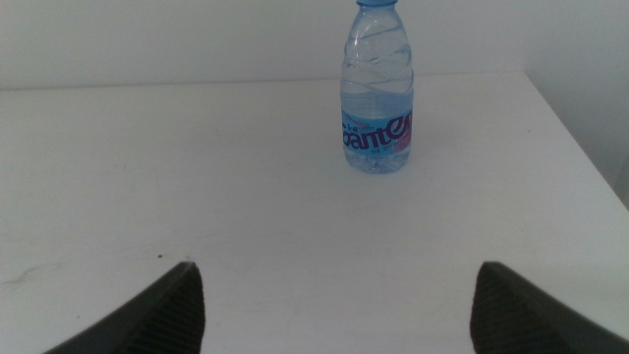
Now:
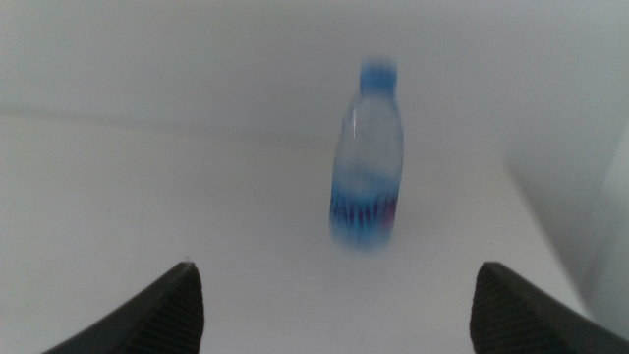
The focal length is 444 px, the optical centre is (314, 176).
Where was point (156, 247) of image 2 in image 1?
[174, 198]
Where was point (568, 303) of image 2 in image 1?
[600, 202]
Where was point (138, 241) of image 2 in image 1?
[155, 194]
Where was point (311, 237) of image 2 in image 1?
[327, 170]
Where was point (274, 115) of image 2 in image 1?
[276, 52]
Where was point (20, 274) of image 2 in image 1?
[46, 239]
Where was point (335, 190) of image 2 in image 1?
[345, 117]
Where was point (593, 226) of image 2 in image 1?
[623, 125]
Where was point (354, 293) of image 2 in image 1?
[376, 219]
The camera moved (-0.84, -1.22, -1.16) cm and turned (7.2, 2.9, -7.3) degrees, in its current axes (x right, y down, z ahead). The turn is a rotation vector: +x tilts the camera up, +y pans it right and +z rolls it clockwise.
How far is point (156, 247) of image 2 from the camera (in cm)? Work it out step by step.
In image 1: (174, 198)
Lens distortion: small
Without the rotation = (174, 198) rotated by (-7.2, -2.9, 7.3) degrees = (142, 235)
Shift in x = 142 - 156 = -14 px
Pixels from centre = 142 - 314 = -172 px
Depth = (focal length * move right - pixels from centre * move ahead) / shift = (444 * (-0.84) - (-172) * (-1.16)) / (-14) = (-372.96 - 199.52) / (-14) = -572.48 / (-14) = 40.9 cm
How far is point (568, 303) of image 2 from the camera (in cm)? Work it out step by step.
In image 1: (600, 202)
Lens distortion: small
Without the rotation = (600, 202) rotated by (-7.2, -2.9, 7.3) degrees = (566, 292)
Shift in y = 292 - 303 = -11 px
Pixels from centre = 292 - 176 = 116 px
Depth = (focal length * move down - pixels from centre * move ahead) / shift = (444 * (-1.22) - 116 * (-1.16)) / (-11) = (-541.68 - (-134.56)) / (-11) = -407.12 / (-11) = 37.0 cm
